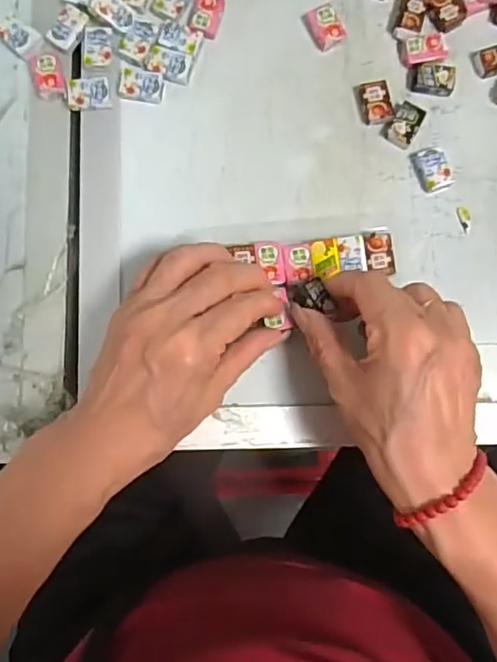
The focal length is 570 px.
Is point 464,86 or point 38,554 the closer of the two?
point 38,554

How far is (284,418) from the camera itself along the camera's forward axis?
34.1cm

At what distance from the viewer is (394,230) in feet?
1.151

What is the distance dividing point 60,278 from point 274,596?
0.779 feet

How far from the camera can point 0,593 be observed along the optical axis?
0.261 metres

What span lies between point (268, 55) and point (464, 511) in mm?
288

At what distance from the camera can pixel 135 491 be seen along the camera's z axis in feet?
1.512

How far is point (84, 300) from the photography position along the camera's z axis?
0.345 metres

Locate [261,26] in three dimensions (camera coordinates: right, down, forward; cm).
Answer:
(0.8, -19.5, 35.7)

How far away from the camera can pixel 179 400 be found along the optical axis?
27.3 centimetres

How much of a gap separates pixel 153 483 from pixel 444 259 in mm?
282

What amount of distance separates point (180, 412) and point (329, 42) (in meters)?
0.247

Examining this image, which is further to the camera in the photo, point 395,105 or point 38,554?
point 395,105

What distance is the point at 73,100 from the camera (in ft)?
1.123

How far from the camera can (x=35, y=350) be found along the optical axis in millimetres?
342

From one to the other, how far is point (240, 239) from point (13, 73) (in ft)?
0.588

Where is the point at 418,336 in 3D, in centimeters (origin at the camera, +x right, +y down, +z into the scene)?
(7.8, 0.2, 25.9)

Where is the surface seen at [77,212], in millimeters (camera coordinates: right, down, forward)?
(-105, -73, 350)

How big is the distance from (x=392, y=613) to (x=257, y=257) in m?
0.232

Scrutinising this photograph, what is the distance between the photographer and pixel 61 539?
0.271 metres

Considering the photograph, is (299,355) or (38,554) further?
(299,355)
